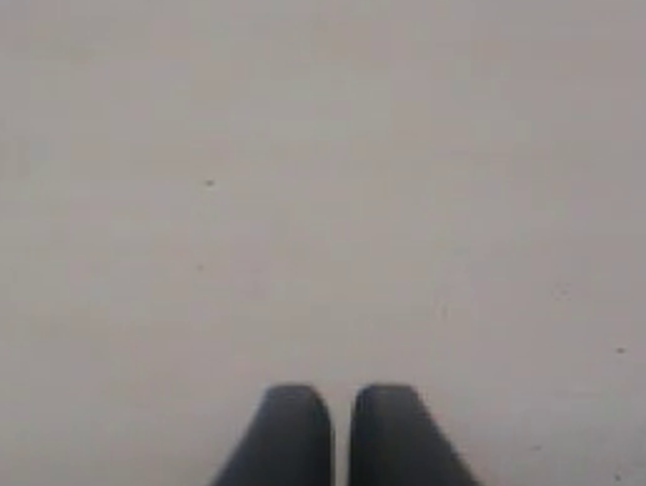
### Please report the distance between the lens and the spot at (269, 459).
3.9 in

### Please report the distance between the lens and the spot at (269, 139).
21.0 in

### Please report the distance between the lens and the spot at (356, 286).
17.7 in

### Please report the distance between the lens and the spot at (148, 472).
14.6 in

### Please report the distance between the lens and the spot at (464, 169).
20.5 in

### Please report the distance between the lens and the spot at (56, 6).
24.7 in

